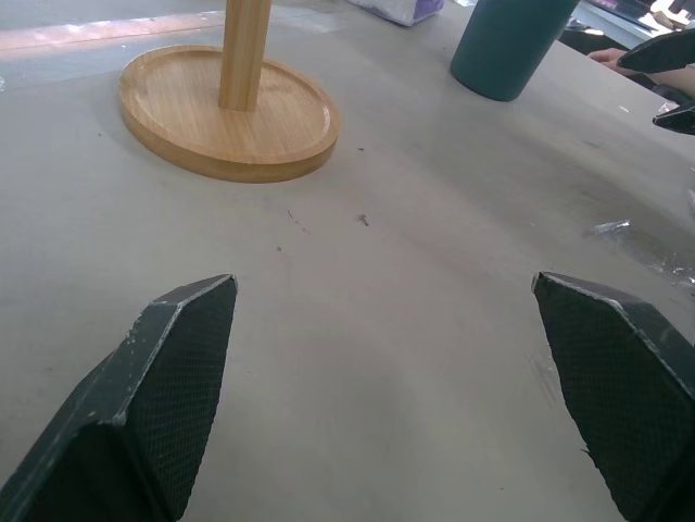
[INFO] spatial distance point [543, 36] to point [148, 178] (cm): 32
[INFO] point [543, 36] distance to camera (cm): 34
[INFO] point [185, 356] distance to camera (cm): 7
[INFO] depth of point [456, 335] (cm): 18
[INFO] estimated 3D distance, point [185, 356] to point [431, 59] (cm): 42
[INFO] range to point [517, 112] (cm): 38
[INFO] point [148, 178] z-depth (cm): 19
